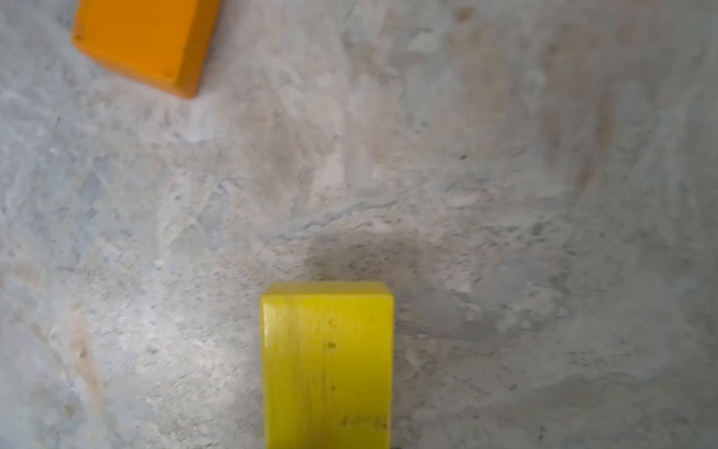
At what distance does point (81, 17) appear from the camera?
8.8 centimetres

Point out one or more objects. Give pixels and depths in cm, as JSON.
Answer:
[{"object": "small yellow wooden building block", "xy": [326, 366], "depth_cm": 7.5}]

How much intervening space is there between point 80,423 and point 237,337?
0.194 feet

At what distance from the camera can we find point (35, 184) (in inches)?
3.97

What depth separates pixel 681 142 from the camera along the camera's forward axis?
11.8 centimetres

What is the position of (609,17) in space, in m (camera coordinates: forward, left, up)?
(0.116, -0.070, 0.054)

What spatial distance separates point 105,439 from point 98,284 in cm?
4.8

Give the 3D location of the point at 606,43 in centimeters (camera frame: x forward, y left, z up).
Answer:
(11.5, -6.9, 4.7)

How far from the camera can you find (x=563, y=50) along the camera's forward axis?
0.375ft

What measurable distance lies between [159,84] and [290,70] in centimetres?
3.7

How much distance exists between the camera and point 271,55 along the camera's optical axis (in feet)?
0.352

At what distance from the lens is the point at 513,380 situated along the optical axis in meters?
0.114

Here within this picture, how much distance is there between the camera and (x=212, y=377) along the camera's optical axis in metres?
0.106

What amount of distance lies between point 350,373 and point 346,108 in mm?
70

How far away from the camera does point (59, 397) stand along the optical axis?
101mm
